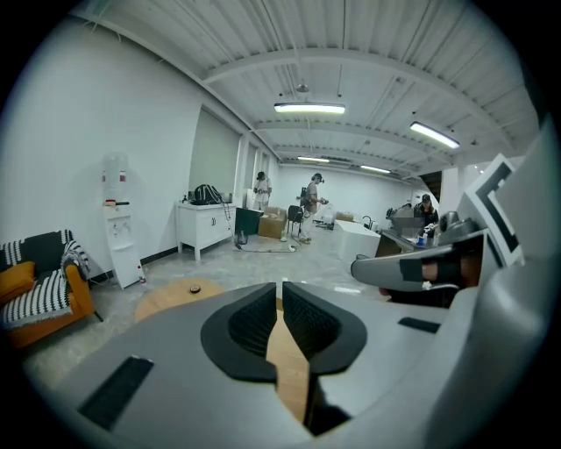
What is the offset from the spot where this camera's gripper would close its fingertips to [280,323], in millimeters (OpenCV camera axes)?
(-3, 428, 422)

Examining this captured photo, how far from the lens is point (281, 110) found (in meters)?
1.90

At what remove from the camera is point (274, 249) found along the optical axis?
246.9cm

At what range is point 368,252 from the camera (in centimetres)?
211.4

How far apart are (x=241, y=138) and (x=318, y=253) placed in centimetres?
332.6

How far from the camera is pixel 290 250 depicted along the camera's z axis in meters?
2.50

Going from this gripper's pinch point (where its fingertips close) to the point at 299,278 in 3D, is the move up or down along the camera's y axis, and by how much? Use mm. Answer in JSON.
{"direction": "down", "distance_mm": 702}

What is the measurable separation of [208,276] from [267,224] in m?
1.86

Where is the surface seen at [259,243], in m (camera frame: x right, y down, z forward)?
(-0.409, 0.458, 2.660)

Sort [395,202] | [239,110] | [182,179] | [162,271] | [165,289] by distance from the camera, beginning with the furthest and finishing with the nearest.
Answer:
[395,202]
[239,110]
[182,179]
[162,271]
[165,289]

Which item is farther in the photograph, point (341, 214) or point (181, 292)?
point (341, 214)

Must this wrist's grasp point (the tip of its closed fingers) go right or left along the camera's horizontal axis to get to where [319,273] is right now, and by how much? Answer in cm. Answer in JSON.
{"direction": "right", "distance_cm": 58.1}

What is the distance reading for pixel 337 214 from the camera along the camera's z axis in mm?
5115

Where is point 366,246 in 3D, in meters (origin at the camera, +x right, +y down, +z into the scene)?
(1.582, 0.468, 2.111)

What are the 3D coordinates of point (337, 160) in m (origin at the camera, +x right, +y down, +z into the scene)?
(2.253, -2.338, 4.566)

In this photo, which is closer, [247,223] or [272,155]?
[247,223]

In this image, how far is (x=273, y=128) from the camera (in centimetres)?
287.6

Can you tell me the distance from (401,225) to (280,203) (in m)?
4.42

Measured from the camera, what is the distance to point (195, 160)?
1.95m

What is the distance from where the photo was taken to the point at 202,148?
199.3 centimetres

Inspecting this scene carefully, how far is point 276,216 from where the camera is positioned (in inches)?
128.12

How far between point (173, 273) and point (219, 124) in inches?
108.18

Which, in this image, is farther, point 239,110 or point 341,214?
point 341,214

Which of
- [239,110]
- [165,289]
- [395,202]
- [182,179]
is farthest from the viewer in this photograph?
[395,202]

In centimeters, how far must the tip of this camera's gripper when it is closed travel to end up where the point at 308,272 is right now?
187.3

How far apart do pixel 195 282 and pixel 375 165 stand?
586.2cm

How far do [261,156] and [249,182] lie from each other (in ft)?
3.46
